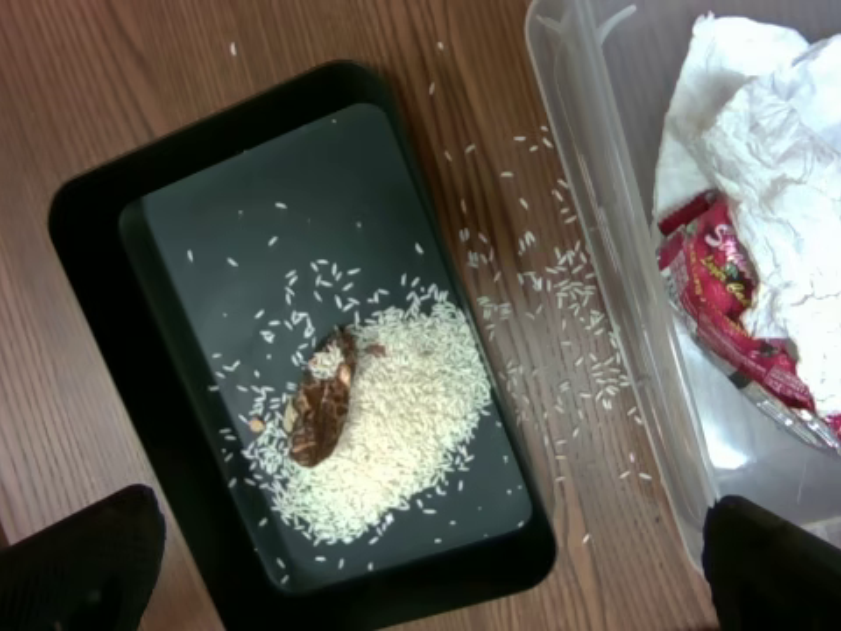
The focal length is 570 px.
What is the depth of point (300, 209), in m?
0.302
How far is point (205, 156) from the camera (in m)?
0.294
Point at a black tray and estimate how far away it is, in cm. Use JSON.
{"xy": [303, 148], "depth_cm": 29.6}
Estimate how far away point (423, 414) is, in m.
0.311
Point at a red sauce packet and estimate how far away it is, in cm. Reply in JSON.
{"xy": [705, 265], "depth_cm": 26.3}
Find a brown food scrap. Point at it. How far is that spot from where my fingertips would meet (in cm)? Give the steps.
Where the fingertips would meet: pixel (431, 519), depth ≈ 9.5 cm
Brown food scrap: pixel (319, 405), depth ≈ 29.4 cm
Forward = object depth - fingertip depth = 29.4 - 9.5 = 19.9 cm
Right of the fingertips ≈ -6.0 cm
Down from the fingertips ≈ 1.1 cm
Straight-line distance = √(forward² + right² + down²) = √(19.9² + (-6.0)² + 1.1²) = 20.8 cm
